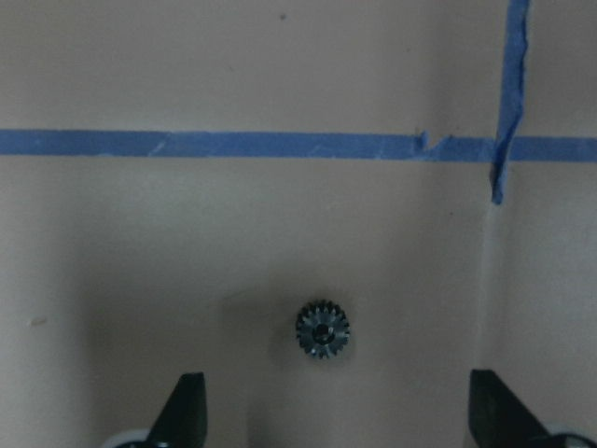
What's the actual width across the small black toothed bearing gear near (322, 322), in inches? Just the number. 0.9
